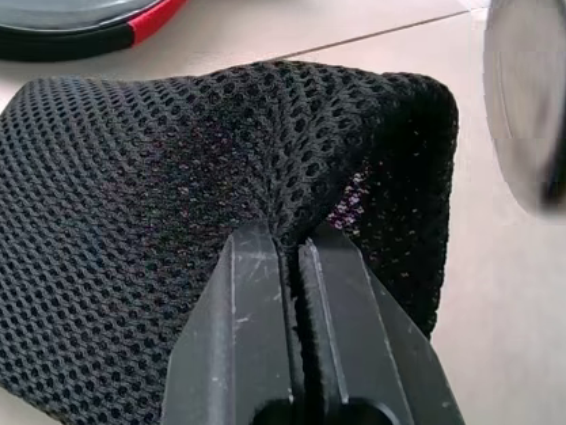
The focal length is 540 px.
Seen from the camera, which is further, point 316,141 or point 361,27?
point 361,27

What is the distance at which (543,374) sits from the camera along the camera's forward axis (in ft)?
0.876

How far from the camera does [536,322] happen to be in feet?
0.948

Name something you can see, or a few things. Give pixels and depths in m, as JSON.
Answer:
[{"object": "black drawstring pouch", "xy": [137, 258], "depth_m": 0.121}]

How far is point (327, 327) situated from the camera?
0.065m

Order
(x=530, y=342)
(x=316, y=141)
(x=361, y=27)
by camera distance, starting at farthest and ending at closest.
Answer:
(x=361, y=27)
(x=530, y=342)
(x=316, y=141)

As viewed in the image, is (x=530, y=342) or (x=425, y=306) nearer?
(x=425, y=306)

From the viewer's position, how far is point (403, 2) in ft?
1.523

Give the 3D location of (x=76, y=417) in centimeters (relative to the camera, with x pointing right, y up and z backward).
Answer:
(-4.8, -4.8, -12.0)

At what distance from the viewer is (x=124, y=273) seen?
12.2 centimetres

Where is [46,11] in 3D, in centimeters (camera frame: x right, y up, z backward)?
(-10.9, 9.4, -23.7)

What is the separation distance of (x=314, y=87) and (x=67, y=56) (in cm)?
18.4

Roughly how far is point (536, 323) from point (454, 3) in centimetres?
34.2

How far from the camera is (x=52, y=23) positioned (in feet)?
0.770

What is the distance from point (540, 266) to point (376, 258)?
250 mm

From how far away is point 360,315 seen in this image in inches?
2.66

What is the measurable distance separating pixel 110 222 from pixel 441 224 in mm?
75

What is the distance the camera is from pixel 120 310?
0.121 m
